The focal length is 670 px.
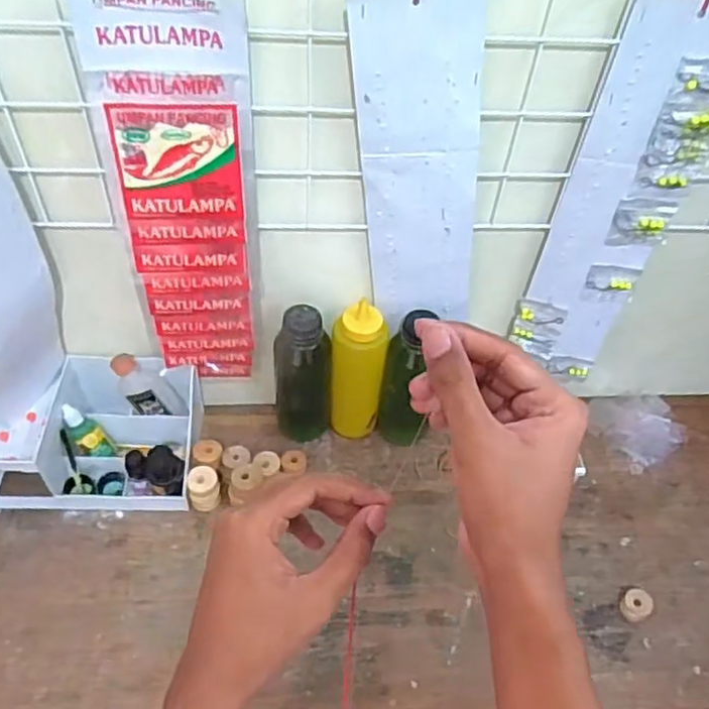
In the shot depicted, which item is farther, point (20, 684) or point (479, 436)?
point (20, 684)

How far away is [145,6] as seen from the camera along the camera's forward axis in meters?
0.472

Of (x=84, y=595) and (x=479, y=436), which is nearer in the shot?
(x=479, y=436)

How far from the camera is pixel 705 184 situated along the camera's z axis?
0.639 metres

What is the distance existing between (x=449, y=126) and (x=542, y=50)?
0.285ft

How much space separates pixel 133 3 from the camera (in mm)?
469

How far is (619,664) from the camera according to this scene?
66.0 cm

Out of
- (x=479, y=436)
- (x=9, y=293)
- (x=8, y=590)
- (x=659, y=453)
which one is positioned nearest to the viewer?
(x=479, y=436)

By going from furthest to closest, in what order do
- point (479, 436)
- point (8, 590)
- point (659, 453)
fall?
1. point (659, 453)
2. point (8, 590)
3. point (479, 436)

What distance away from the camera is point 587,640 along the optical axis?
0.672 m

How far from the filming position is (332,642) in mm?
652

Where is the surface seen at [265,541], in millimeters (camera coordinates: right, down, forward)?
(-44, 93, 327)

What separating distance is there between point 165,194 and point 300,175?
11.8 cm

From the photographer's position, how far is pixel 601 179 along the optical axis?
0.591 m

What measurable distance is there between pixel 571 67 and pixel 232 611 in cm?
47.3

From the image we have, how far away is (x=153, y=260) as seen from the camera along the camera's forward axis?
0.617 m

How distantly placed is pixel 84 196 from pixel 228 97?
18.3 centimetres

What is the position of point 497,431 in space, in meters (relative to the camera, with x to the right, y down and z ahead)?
(0.066, 0.035, 0.306)

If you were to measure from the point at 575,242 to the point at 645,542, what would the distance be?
0.355 meters

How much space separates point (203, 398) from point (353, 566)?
0.527 m

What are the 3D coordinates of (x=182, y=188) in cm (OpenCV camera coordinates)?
(-14.2, -13.7, 56.1)

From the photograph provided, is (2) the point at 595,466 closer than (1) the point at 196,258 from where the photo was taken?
No

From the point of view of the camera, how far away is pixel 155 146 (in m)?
0.537
